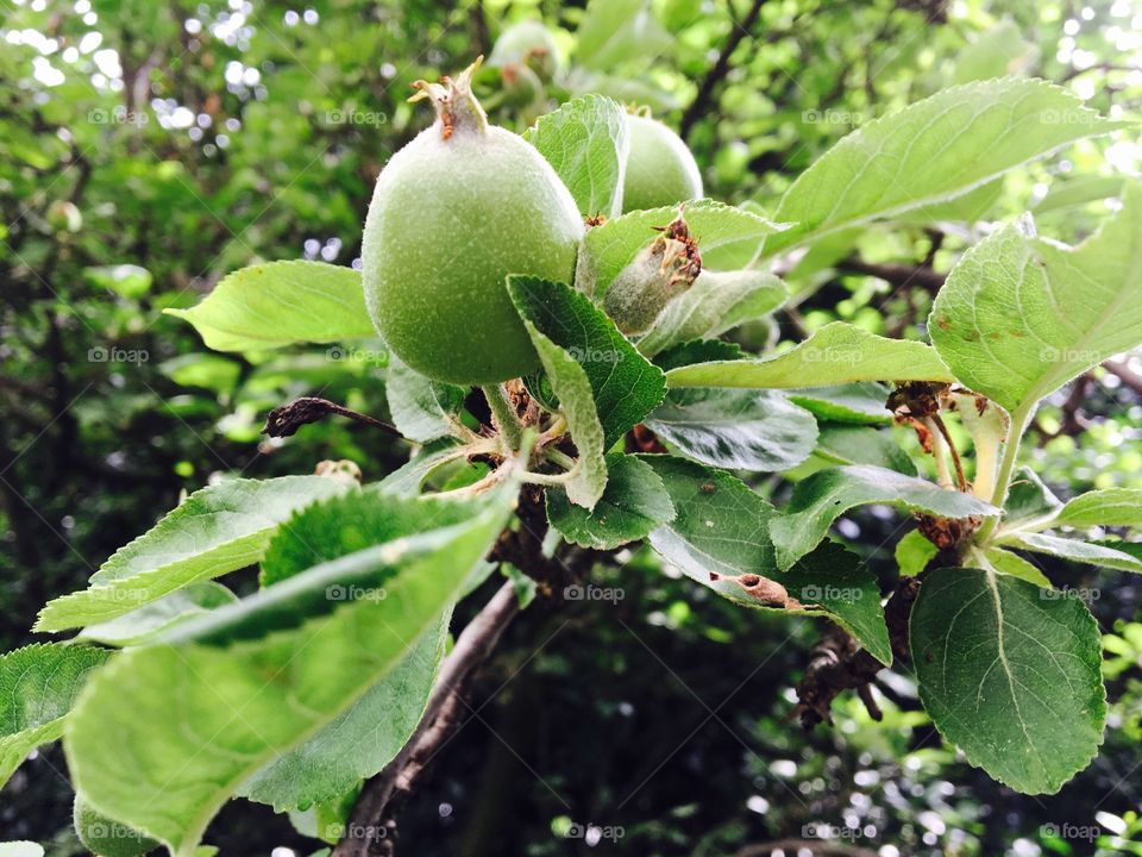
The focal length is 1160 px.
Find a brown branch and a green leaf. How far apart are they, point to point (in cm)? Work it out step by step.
Brown branch: at (852, 661), depth ≈ 19.2 cm
Green leaf: at (933, 152), depth ≈ 18.3 cm
Gap in the image plane ≈ 8.2 cm
Depth gap = 19.2 - 18.3 = 0.9 cm
Total distance = √(gap in the image plane² + depth gap²) = √(8.2² + 0.9²) = 8.2 cm
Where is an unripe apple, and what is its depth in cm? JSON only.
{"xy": [464, 242], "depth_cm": 13.8}
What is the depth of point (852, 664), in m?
0.192
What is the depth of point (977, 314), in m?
0.160
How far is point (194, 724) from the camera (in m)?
0.112
